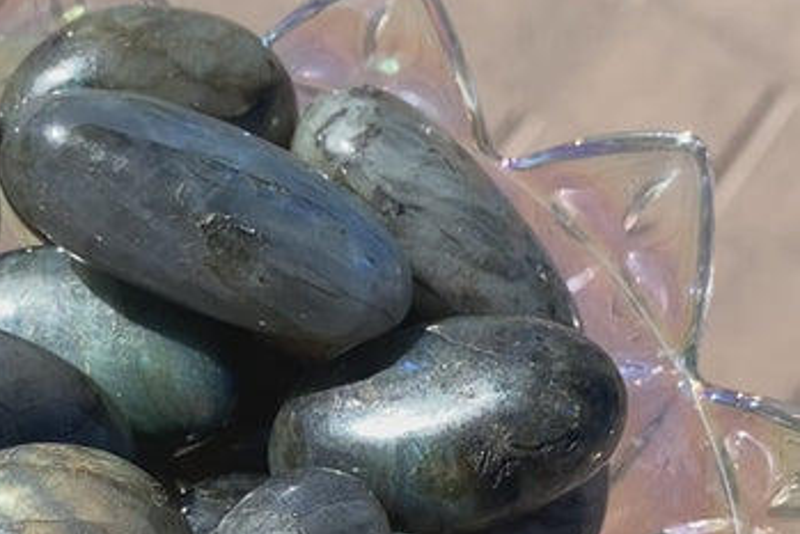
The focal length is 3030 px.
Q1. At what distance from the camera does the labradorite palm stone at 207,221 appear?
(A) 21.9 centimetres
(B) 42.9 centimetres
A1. (B)

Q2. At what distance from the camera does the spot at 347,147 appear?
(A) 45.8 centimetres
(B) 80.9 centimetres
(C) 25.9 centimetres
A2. (A)

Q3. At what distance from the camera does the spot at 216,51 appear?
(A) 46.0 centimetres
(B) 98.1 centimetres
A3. (A)

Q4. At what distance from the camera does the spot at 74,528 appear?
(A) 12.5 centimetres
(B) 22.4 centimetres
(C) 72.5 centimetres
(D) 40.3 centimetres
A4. (D)

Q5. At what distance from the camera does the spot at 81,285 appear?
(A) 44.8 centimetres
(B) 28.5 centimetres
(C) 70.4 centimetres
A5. (A)

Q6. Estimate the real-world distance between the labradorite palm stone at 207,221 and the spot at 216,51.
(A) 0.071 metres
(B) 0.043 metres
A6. (B)

